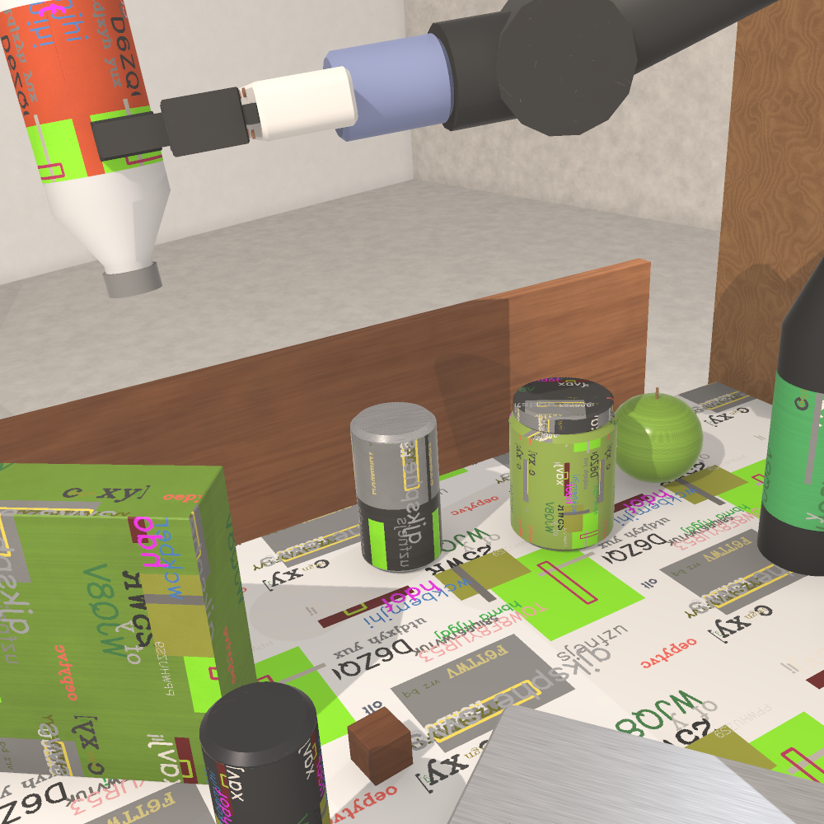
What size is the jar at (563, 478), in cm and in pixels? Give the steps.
Actual size: about 13.9 cm
Endpoints: (563, 377), (563, 550)
Apparent size = 550 - 377 = 173 px
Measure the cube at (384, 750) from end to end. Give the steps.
Actual size: about 3.7 cm
Endpoints: (364, 717), (397, 772)
Apparent size = sqrt((397 - 364)^2 + (772 - 717)^2) = 64 px
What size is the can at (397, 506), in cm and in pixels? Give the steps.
Actual size: about 13.3 cm
Endpoints: (391, 402), (401, 572)
Apparent size = sqrt((401 - 391)^2 + (572 - 402)^2) = 170 px
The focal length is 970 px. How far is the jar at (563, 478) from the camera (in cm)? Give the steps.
Depth = focal length * actual size / apparent size = 970 * 13.9 / 173 = 77.9 cm
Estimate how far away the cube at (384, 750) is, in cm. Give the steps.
Depth = focal length * actual size / apparent size = 970 * 3.7 / 64 = 56.1 cm
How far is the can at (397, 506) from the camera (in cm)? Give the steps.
Depth = focal length * actual size / apparent size = 970 * 13.3 / 170 = 75.9 cm
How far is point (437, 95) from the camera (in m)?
0.53
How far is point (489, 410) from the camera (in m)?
1.08
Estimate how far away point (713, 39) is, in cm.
358.4
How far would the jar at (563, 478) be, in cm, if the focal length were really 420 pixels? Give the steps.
Depth = focal length * actual size / apparent size = 420 * 13.9 / 173 = 33.7 cm
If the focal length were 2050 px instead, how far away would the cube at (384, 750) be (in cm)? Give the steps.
Depth = focal length * actual size / apparent size = 2050 * 3.7 / 64 = 118.5 cm
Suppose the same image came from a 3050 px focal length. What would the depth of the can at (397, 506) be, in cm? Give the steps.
Depth = focal length * actual size / apparent size = 3050 * 13.3 / 170 = 238.6 cm
